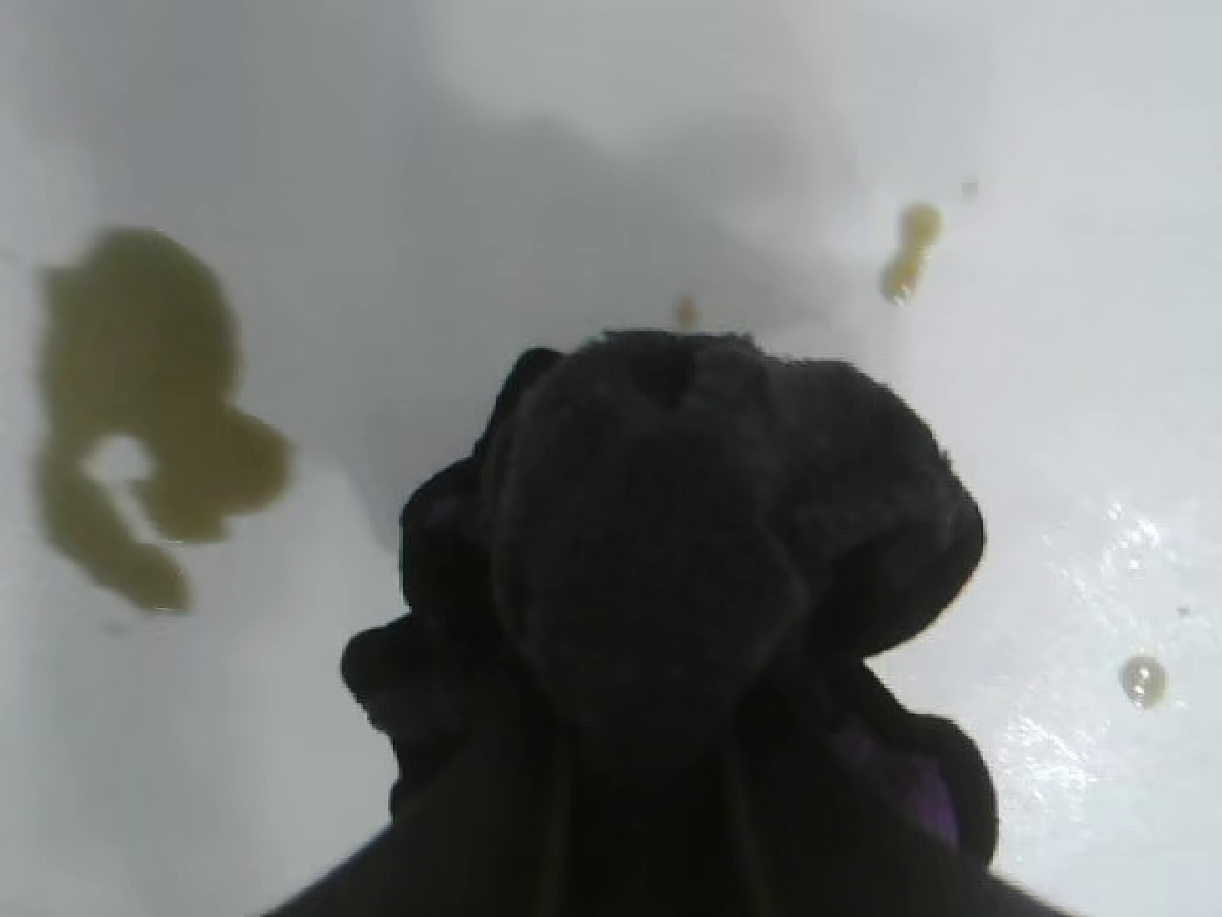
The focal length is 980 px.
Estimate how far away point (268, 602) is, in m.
0.206
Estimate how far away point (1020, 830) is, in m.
0.194
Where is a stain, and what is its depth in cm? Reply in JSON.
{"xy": [140, 411], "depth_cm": 19.7}
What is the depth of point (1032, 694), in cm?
18.8
